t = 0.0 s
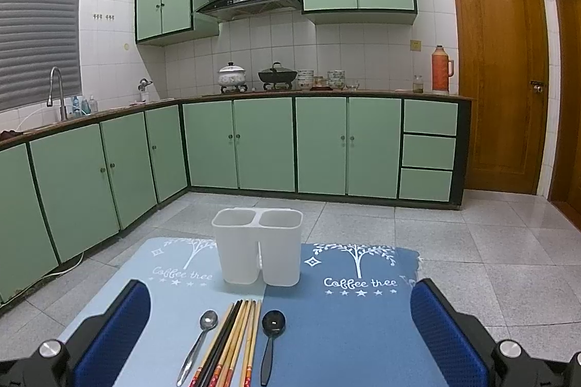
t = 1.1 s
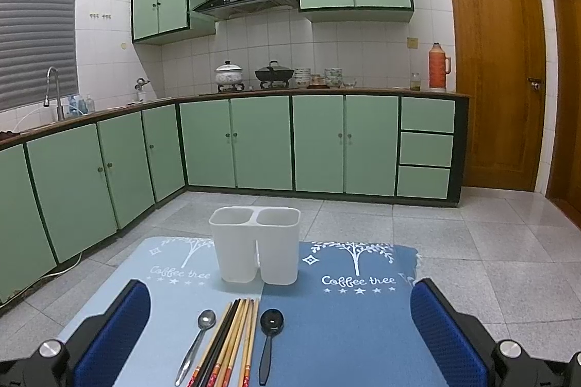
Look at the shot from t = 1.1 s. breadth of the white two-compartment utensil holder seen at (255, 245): 14.4 centimeters
